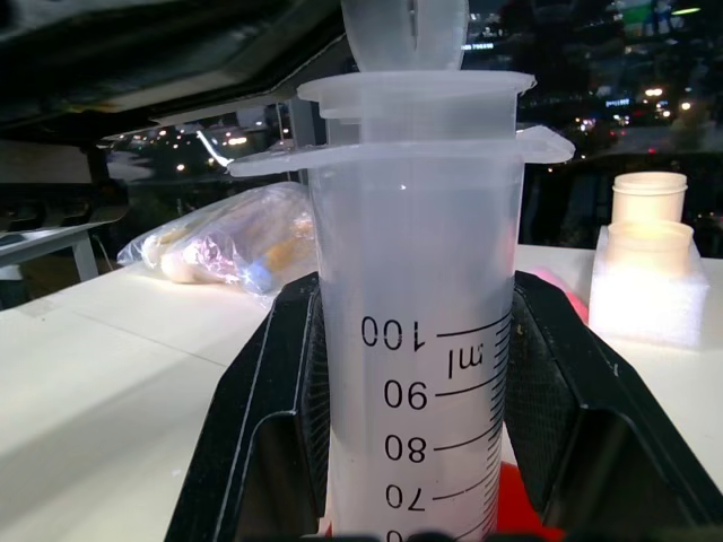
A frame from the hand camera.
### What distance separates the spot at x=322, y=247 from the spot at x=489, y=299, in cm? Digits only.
2.8

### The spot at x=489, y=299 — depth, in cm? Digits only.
7.0

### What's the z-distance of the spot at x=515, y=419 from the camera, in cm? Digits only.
7.9

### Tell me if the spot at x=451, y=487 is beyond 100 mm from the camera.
No.

